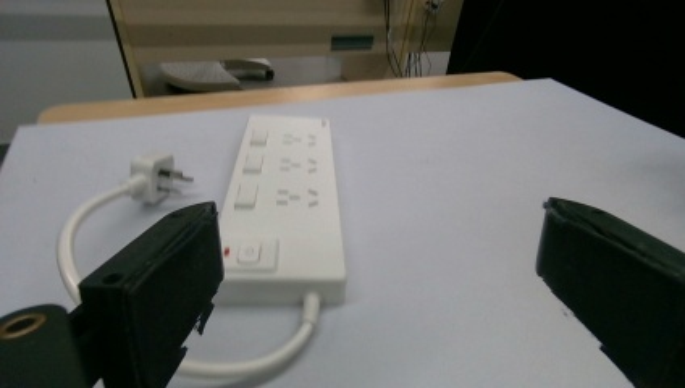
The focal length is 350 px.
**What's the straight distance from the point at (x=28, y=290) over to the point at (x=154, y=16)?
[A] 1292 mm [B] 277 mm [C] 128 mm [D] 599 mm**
A

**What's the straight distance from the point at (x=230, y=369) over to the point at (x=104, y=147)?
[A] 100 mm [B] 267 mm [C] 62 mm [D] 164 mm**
B

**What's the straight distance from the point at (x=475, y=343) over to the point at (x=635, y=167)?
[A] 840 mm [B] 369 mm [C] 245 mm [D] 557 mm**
B

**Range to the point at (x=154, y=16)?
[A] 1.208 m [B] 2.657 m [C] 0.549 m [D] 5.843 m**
A

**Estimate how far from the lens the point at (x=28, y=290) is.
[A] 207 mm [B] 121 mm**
A

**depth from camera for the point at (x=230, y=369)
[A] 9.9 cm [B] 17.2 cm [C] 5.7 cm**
B

